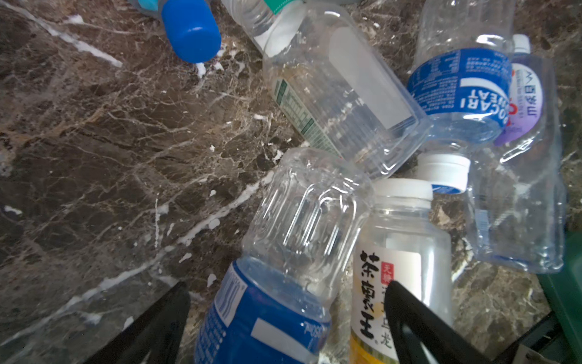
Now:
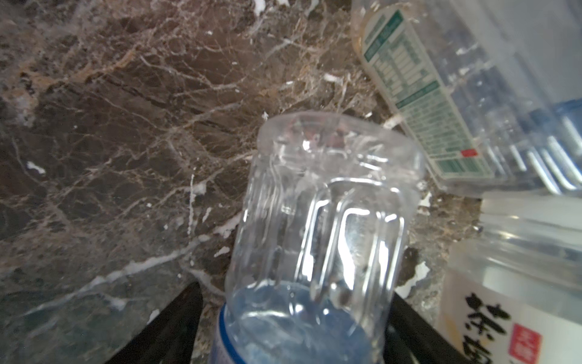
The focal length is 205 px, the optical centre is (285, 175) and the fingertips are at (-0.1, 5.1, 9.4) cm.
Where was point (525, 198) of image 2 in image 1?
[390, 182]
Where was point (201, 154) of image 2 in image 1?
[163, 182]
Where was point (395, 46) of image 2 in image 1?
[288, 98]
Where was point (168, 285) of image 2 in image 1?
[140, 293]
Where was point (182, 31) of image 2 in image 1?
[141, 91]
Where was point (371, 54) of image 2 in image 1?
[279, 101]
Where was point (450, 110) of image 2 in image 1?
[323, 134]
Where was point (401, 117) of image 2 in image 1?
[307, 140]
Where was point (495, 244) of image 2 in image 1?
[381, 217]
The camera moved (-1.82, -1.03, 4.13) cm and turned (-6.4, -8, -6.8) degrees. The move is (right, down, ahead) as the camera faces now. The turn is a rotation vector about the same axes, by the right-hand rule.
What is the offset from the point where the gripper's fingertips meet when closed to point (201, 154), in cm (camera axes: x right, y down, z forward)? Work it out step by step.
Match in image 1: (163, 182)
Lens distortion: small
With the camera's turn undone = (163, 182) rotated by (6.4, 8, 6.8) degrees = (200, 147)
Shift in y = 147 - 154 = -7 px, too small to triangulate
Depth ≈ 11.3 cm
Right of the camera = (x - centre x) · depth / focal length = (201 - 285) · 11.3 / 205 = -4.6 cm
Down from the camera = (y - centre y) · depth / focal length = (154 - 175) · 11.3 / 205 = -1.2 cm
From the fingertips = (right, down, depth) - fingertips = (-4.6, -1.2, 11.3) - (-0.1, 5.1, 9.4) = (-4.5, -6.3, 1.9) cm
Between the fingers? no
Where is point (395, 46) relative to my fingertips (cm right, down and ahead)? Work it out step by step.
Match in image 1: (288, 98)
Lens distortion: small
With the camera's turn undone = (288, 98) rotated by (6.4, 8, 6.8) degrees = (329, 72)
Shift in x = 329 - 395 = -66 px
Pixels from centre = 329 - 285 = 44 px
Depth = (focal length · move right - pixels from centre · move ahead) / shift = (205 · (-1.82) - 44 · 4.13) / (-66) = (-373.1 - 181.72) / (-66) = -554.82 / (-66) = 8.4 cm
Right of the camera ≈ 4.6 cm
Down from the camera ≈ -5.0 cm
From the fingertips = (right, down, depth) - fingertips = (4.6, -5.0, 8.4) - (-0.1, 5.1, 9.4) = (4.7, -10.1, -1.0) cm
Between the fingers? no
